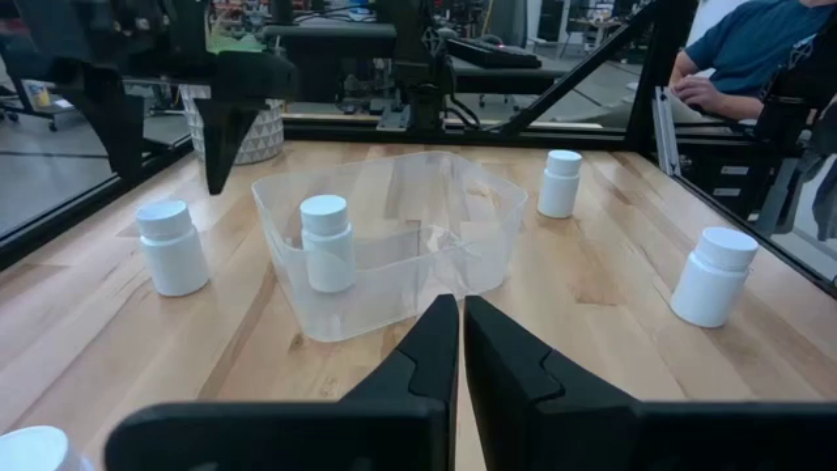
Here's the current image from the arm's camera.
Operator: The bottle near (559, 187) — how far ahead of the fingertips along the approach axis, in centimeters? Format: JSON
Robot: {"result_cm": 37.3}
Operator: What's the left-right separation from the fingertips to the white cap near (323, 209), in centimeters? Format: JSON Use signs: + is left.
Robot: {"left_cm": 8.4}
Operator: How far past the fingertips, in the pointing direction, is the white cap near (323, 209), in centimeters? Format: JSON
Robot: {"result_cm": 20.8}
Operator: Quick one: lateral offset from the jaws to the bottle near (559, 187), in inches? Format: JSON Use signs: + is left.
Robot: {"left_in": -5.6}
